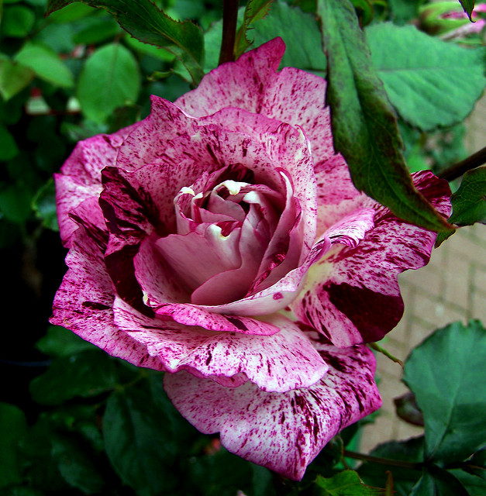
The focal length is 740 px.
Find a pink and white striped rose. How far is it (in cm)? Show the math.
Position in the image: (237, 259)
Opposite edges: (160, 98), (327, 439)
Apparent span = sqrt((327 - 160)^2 + (439 - 98)^2) = 380 px
Physical span ≈ 9.0 cm
Distance = focal length * physical span / apparent span = 740 * 9.0 / 380 = 17.5 cm
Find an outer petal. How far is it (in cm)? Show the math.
Position in the image: (282, 414)
Opposite edges: (191, 421), (380, 398)
Apparent span = sqrt((380 - 191)^2 + (421 - 398)^2) = 190 px
Physical span ≈ 4.4 cm
Distance = focal length * physical span / apparent span = 740 * 4.4 / 190 = 17.1 cm
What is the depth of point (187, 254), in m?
0.18
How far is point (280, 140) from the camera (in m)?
0.17
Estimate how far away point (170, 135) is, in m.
0.17
